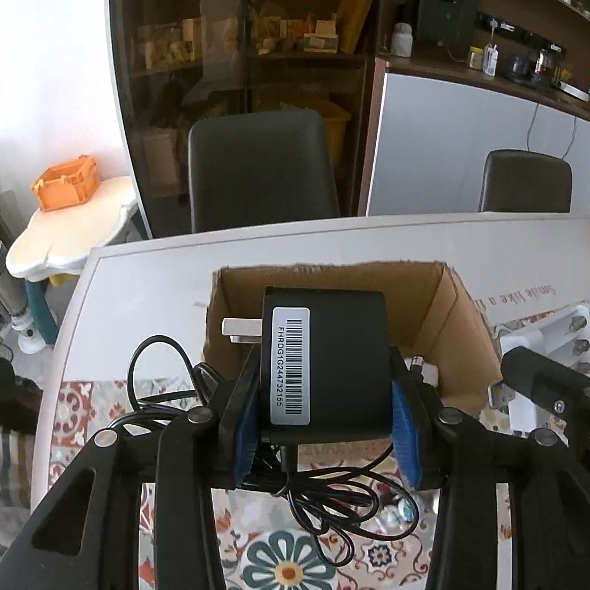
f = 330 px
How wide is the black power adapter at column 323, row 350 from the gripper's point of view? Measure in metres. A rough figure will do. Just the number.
0.04
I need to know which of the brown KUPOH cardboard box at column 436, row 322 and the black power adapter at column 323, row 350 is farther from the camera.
brown KUPOH cardboard box
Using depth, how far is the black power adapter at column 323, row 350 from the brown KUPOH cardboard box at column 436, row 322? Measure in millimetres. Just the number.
281
